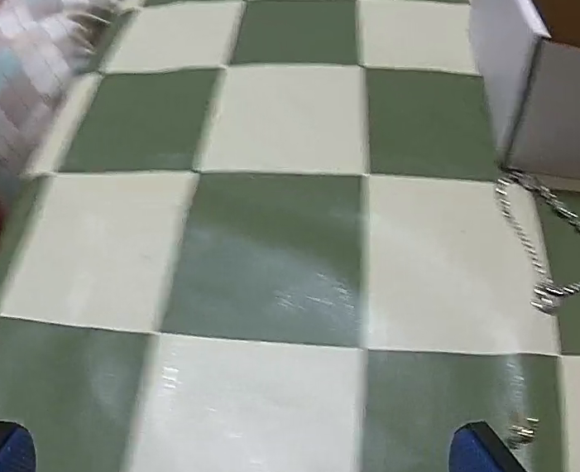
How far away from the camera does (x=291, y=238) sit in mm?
204

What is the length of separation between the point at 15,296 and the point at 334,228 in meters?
0.139

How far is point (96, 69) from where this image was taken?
287mm

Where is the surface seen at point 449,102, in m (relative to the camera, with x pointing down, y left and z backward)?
(-0.069, -0.083, -0.247)

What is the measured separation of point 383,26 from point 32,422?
0.926ft

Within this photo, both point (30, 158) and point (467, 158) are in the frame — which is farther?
point (30, 158)

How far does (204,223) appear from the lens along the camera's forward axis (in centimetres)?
21.1

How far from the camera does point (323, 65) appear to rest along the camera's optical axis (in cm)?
26.9

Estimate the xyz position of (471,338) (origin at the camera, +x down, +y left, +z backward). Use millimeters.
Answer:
(36, -67, -174)

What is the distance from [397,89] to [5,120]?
25.9 cm

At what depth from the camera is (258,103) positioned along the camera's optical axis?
254 mm

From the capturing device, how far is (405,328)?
178mm

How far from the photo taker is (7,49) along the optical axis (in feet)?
0.989

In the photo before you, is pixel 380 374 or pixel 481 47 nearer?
pixel 380 374

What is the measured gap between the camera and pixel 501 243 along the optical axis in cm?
19.6

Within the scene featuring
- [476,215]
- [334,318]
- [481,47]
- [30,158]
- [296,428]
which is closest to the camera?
[296,428]

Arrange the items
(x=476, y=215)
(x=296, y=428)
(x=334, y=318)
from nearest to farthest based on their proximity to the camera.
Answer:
(x=296, y=428)
(x=334, y=318)
(x=476, y=215)

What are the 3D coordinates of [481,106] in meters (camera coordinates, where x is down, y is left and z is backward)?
(-0.068, -0.100, -0.245)

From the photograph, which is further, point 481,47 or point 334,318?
point 481,47

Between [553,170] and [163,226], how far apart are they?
0.584 feet

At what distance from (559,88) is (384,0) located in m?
0.171

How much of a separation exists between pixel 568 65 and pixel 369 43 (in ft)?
0.448

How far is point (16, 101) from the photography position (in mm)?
307
